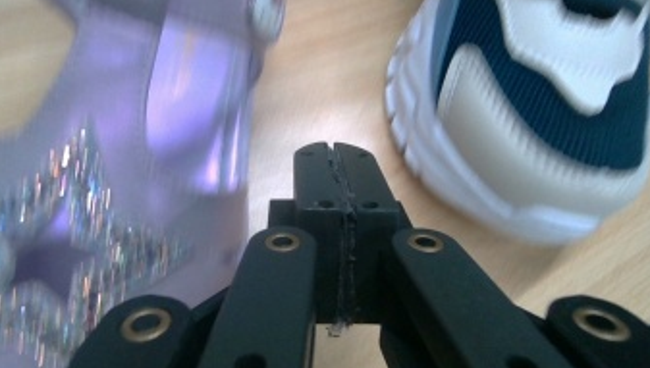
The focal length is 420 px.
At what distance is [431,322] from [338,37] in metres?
0.153

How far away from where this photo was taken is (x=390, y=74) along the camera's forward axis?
18.4cm

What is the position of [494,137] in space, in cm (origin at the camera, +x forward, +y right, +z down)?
(13.5, 5.3, -1.5)

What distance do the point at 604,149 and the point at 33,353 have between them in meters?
0.165

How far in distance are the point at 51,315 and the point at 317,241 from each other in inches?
2.90

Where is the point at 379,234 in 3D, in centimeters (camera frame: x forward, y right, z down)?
(8.2, 1.0, 1.0)

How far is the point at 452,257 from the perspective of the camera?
74mm

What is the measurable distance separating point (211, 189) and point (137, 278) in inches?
1.52

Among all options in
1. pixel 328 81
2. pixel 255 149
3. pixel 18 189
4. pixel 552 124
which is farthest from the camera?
pixel 328 81

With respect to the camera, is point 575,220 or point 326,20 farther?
point 326,20

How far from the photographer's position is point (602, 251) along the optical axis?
0.572 feet

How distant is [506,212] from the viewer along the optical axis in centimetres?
13.8

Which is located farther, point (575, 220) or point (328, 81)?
point (328, 81)

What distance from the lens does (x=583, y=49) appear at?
0.141 m

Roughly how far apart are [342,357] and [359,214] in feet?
0.231

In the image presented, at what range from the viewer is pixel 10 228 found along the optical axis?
0.344 feet

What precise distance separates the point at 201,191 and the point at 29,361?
6.5 centimetres

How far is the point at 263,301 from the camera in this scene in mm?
61

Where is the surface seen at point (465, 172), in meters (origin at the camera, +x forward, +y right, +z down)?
(0.143, 0.047, -0.004)

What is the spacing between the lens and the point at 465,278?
6.8 centimetres

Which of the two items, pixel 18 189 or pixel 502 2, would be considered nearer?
pixel 18 189

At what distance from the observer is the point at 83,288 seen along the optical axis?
10.5 cm

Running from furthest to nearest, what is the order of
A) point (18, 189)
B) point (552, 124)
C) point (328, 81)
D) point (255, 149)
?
1. point (328, 81)
2. point (255, 149)
3. point (552, 124)
4. point (18, 189)
